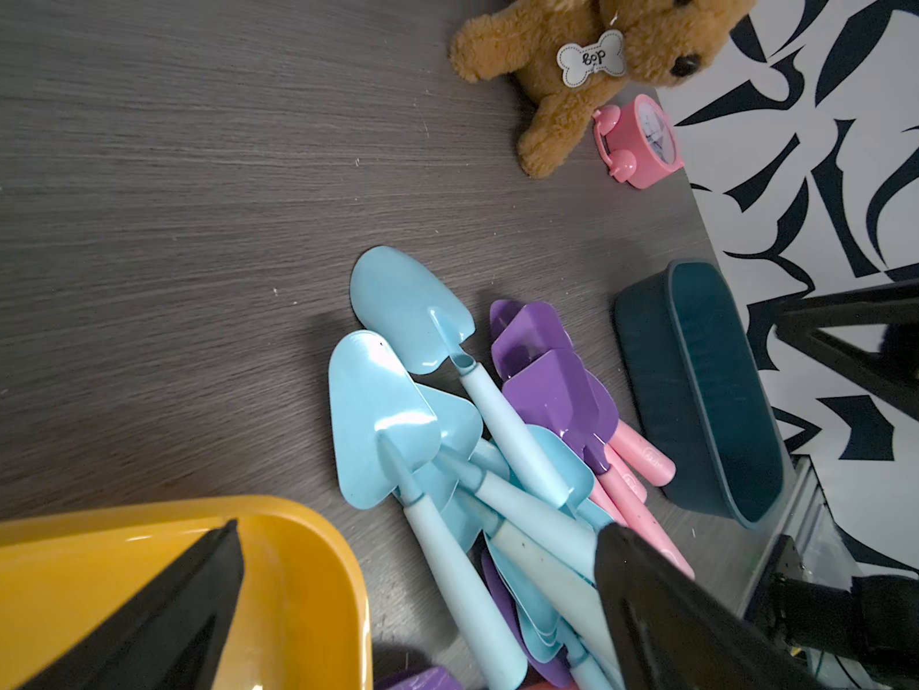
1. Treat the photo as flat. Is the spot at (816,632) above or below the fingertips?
below
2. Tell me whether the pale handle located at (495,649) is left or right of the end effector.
right
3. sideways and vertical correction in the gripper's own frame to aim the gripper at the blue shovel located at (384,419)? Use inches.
0.6 inches to the left, 2.0 inches down
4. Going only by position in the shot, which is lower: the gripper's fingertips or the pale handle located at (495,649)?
the pale handle located at (495,649)
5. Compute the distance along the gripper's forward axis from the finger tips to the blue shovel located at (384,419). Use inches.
around 4.4 inches
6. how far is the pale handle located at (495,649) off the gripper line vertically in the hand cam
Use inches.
5.1 inches down
